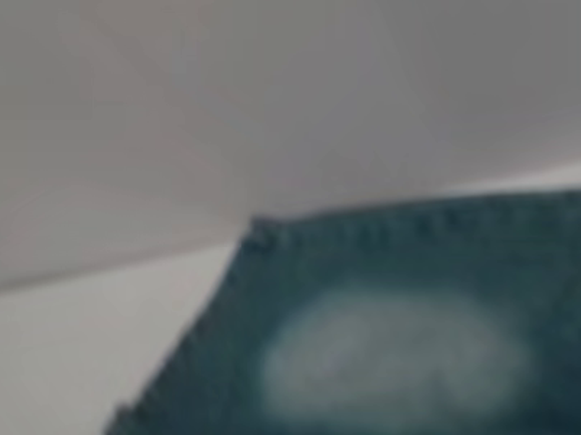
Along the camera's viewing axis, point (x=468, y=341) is forty-two centimetres out.
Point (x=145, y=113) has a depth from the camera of fifty-five centimetres.
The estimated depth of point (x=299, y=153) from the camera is fifty-four centimetres.
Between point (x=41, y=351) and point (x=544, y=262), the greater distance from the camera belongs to point (x=41, y=351).
